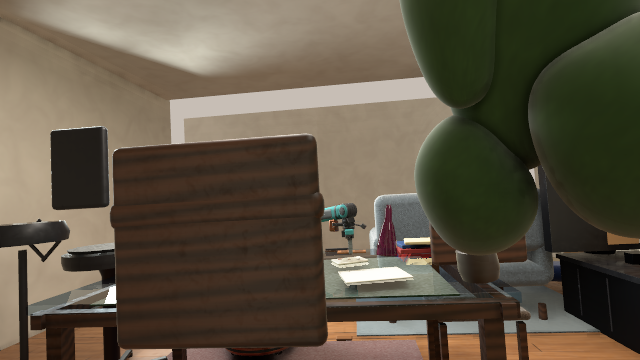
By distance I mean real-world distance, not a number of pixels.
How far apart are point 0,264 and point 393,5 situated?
4.267 meters

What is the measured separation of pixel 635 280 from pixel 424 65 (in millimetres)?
2486

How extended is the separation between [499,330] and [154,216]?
4.048 ft

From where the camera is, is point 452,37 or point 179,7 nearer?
point 452,37

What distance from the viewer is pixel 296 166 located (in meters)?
0.826

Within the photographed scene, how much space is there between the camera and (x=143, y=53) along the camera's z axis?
13.177 feet

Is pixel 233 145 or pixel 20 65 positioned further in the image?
pixel 20 65

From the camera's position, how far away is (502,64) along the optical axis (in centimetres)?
71.4

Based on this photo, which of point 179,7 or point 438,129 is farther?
point 179,7

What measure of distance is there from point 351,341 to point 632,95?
2553 mm

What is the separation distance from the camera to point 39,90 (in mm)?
3454

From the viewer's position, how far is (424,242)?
2.066 metres

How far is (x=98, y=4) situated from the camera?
118.25 inches

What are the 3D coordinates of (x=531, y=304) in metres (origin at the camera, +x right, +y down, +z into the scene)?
(2.018, 1.188, 3.253)

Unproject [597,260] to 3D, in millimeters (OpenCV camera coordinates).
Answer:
(2218, 643, 2725)

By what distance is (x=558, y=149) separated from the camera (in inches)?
25.38

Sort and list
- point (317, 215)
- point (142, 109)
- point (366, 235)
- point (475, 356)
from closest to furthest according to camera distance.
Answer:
point (317, 215)
point (475, 356)
point (142, 109)
point (366, 235)

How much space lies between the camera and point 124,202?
2.844 ft

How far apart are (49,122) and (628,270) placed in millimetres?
5245

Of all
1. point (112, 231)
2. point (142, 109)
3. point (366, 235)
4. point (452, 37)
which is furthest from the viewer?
point (366, 235)

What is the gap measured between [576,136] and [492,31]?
0.265 metres

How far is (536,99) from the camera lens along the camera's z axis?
26.50 inches

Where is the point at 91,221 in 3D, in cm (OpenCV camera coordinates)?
(-269.7, 49.0, 402.4)
